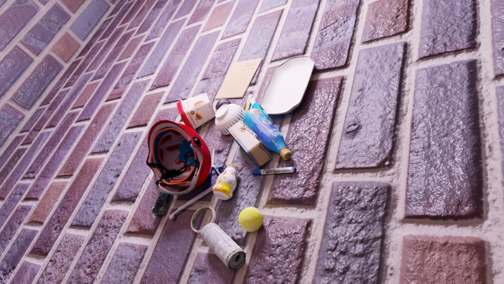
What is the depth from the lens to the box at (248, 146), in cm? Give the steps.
Edge pixels: (235, 124), (266, 163)
True size parallel to the image plane ≈ 15.6 cm
Size in pixels = sqrt((266 - 235)^2 + (163 - 124)^2) = 50 px
Focal length ≈ 360 px
Distance = focal length * true size / size in pixels = 360 * 15.6 / 50 = 112.3 cm
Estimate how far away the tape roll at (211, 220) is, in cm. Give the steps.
Edge pixels: (191, 228), (214, 210)
True size parallel to the image plane ≈ 9.0 cm
Size in pixels = sqrt((214 - 191)^2 + (228 - 210)^2) = 29 px
Distance = focal length * true size / size in pixels = 360 * 9.0 / 29 = 111.7 cm
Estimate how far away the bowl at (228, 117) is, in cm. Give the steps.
Edge pixels: (240, 106), (217, 128)
True size parallel to the image plane ≈ 11.3 cm
Size in pixels = sqrt((240 - 217)^2 + (128 - 106)^2) = 32 px
Distance = focal length * true size / size in pixels = 360 * 11.3 / 32 = 127.1 cm
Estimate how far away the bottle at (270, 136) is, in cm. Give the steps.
Edge pixels: (248, 110), (287, 159)
True size parallel to the image plane ≈ 19.6 cm
Size in pixels = sqrt((287 - 248)^2 + (159 - 110)^2) = 63 px
Distance = focal length * true size / size in pixels = 360 * 19.6 / 63 = 112.0 cm
